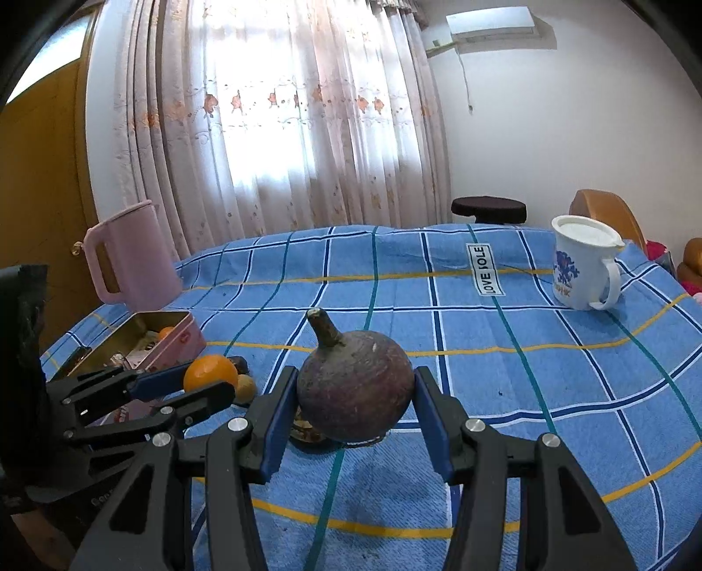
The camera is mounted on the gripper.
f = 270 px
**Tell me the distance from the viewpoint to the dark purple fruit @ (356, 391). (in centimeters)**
9.2

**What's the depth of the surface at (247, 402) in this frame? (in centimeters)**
20.7

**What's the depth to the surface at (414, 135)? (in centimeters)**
176.8

